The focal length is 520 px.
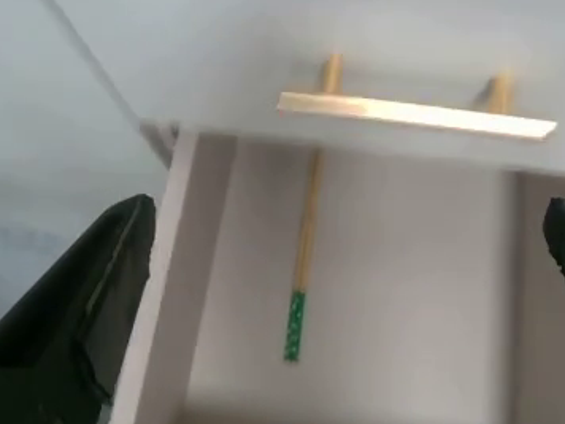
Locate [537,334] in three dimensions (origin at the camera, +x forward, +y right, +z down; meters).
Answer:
(0.453, 0.231, 0.111)

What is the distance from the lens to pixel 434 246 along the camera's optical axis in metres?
0.539

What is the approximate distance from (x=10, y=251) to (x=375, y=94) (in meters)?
0.878

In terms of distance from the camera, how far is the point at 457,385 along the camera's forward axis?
1.654 ft

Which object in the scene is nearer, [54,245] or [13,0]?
[13,0]

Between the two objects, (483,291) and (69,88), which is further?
(483,291)

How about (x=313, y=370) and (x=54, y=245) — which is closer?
(x=313, y=370)

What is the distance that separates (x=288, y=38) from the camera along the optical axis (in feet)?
0.846

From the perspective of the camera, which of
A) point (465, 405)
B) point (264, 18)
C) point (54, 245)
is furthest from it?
point (54, 245)

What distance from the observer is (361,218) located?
1.811 ft

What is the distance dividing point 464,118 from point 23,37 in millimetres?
246

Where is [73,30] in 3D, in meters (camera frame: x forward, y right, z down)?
(0.277, -0.108, -0.094)

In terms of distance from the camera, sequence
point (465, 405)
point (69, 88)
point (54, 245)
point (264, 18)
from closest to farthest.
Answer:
point (264, 18)
point (69, 88)
point (465, 405)
point (54, 245)

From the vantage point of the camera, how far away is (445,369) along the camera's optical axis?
509mm

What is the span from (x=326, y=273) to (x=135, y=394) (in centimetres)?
23.2

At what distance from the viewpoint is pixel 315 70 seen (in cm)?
28.3

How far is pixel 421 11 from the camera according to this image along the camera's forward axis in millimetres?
225

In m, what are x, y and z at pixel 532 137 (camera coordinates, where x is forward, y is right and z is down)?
(0.283, 0.141, -0.042)

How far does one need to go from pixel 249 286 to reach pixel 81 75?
11.38 inches

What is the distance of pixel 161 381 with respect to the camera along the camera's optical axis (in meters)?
0.430

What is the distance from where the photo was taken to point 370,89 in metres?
0.293

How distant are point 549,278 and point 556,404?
104mm

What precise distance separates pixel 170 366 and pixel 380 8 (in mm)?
345
